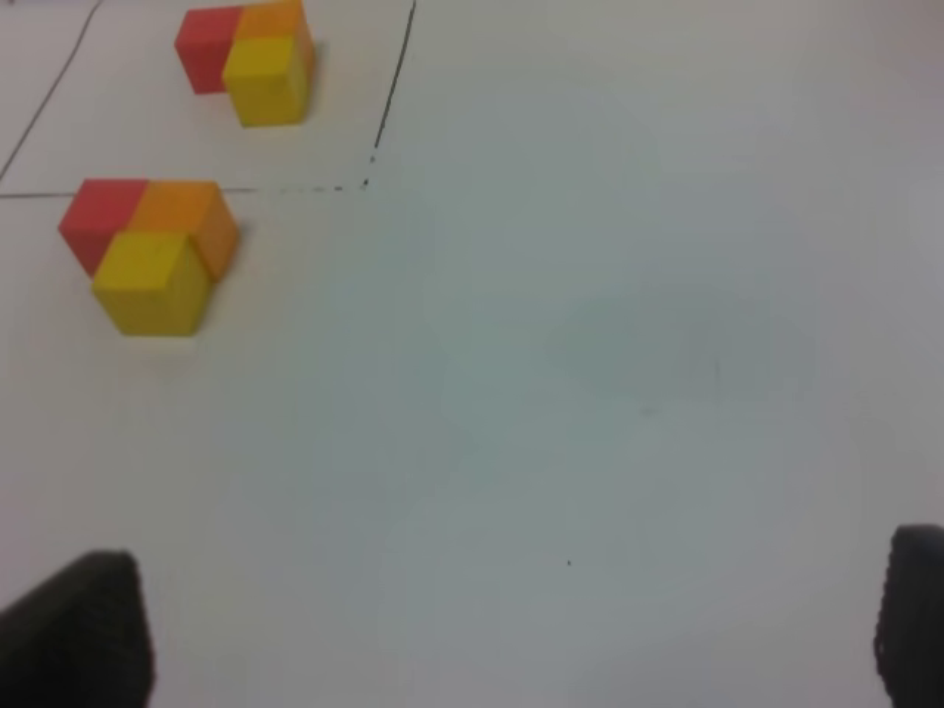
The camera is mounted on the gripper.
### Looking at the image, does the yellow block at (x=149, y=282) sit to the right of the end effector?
No

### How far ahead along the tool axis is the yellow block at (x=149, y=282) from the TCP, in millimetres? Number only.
341

